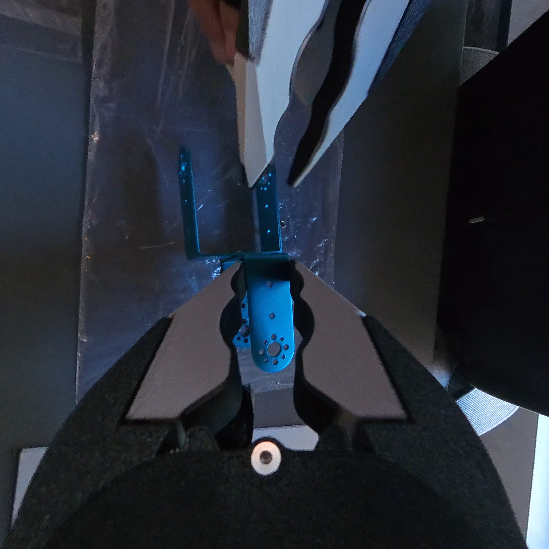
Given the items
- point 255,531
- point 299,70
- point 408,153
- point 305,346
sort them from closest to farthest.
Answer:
point 255,531 → point 305,346 → point 299,70 → point 408,153

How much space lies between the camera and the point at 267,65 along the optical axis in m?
0.11

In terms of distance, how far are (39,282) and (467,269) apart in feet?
1.30

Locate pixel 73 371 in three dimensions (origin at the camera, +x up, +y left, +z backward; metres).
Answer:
(-0.059, 0.120, -0.152)

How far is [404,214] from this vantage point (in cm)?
25.2

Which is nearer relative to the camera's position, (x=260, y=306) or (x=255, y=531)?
(x=255, y=531)

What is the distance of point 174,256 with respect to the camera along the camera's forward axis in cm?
17.4

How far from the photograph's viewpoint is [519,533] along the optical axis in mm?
44

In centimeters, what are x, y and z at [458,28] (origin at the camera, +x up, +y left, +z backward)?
(23.9, -18.1, -27.7)

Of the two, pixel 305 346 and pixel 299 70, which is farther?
pixel 299 70

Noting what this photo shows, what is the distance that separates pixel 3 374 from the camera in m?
0.14

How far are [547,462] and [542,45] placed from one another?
176.2cm

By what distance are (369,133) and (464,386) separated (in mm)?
489

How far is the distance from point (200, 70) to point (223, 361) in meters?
0.20

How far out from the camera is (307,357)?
7.7 cm

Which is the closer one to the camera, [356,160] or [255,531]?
[255,531]

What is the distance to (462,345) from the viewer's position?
0.36m

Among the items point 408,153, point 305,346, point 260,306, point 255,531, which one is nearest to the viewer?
point 255,531

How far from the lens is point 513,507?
1156mm

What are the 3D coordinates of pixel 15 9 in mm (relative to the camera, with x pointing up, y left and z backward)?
(139, 137, -146)

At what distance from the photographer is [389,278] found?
9.65 inches

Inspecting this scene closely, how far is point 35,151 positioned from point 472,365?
1.605 feet

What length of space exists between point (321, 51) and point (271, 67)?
0.444 feet
